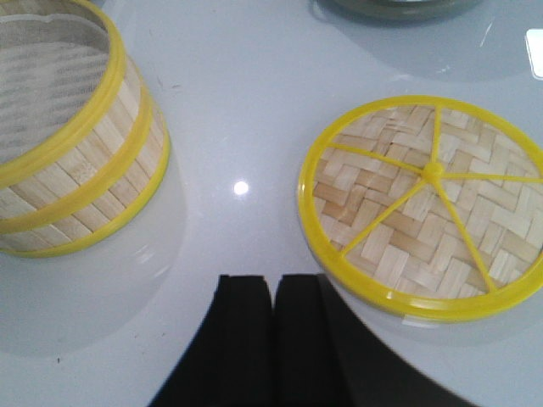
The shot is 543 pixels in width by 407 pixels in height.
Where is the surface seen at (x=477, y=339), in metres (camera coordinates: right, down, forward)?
(0.156, 0.109, 0.316)

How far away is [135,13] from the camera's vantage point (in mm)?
566

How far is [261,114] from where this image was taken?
0.45 m

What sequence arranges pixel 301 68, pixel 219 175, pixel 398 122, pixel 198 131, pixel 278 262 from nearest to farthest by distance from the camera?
pixel 278 262 → pixel 398 122 → pixel 219 175 → pixel 198 131 → pixel 301 68

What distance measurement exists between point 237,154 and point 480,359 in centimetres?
27.5

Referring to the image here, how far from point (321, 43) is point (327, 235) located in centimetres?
26.0

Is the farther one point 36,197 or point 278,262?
point 278,262

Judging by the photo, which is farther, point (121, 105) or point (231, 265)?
point (231, 265)

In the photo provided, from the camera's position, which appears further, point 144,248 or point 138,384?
point 144,248

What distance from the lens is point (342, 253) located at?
1.100 ft

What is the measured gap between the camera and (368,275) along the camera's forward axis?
32.5 centimetres

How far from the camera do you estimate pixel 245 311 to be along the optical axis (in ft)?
0.32

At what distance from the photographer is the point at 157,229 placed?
15.54 inches

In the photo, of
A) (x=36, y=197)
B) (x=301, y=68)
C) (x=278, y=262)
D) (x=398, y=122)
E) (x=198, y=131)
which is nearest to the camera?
(x=36, y=197)

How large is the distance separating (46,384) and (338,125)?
336mm

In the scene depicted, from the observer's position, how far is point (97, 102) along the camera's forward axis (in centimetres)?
31.7

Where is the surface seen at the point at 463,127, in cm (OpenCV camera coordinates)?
(17.6, -6.0, 38.0)

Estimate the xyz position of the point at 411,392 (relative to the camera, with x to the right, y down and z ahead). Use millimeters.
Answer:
(24, 34, 72)

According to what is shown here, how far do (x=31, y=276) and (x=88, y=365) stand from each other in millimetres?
105

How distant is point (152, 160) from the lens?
399 millimetres

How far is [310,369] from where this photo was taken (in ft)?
0.27

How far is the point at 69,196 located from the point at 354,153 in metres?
0.24

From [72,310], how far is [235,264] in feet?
0.48
